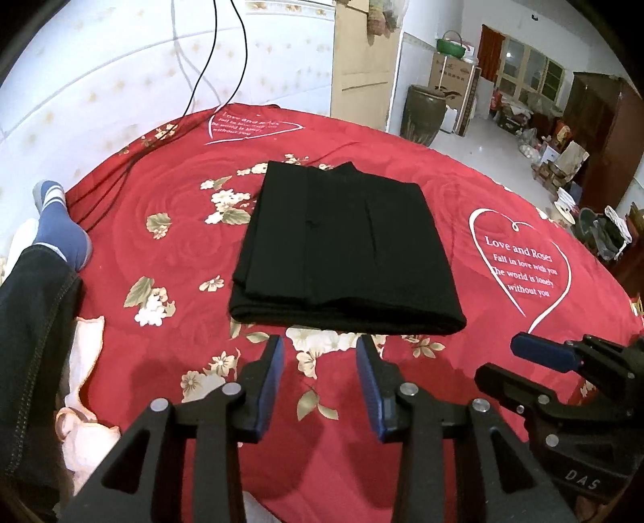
> am i right that point (345,100) is further from camera than point (292,367)
Yes
> Answer this for the image: point (292,413) closer to the camera than point (290,179)?
Yes
> So how far away from us is point (159,158) in this picture in mm?
355
> How far would I have to move to get from point (292,367) to point (290,179) in a straight line in mm?
201
> What distance is point (449,456) from the camera at in mm?
142
